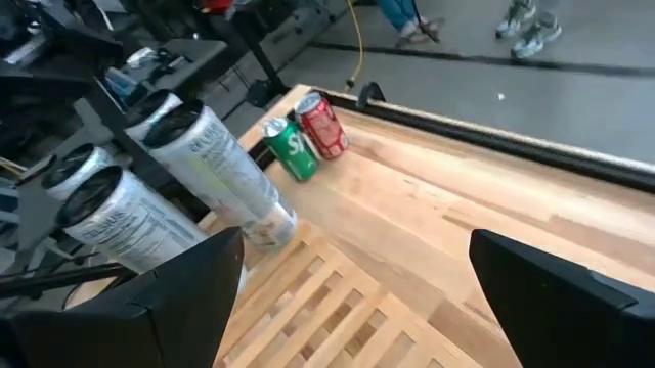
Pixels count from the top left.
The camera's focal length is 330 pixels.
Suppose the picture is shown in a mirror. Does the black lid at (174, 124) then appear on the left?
no
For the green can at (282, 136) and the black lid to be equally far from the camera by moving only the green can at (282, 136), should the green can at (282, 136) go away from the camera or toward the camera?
toward the camera
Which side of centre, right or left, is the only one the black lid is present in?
left
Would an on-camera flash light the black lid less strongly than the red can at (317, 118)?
no
